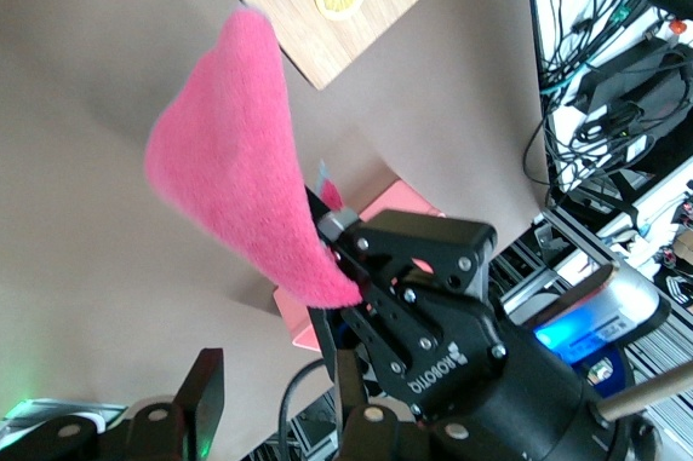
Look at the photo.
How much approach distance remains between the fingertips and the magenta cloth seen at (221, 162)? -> 3.9 cm
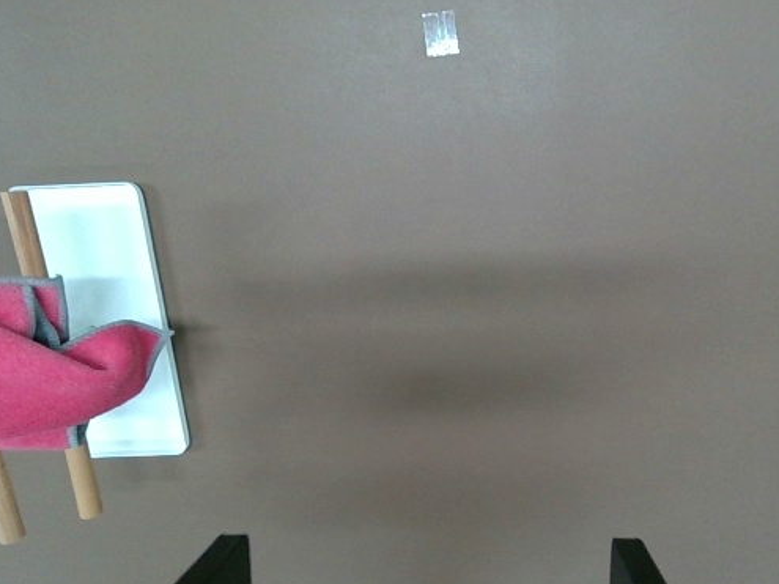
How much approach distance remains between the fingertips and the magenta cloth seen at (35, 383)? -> 21.7 cm
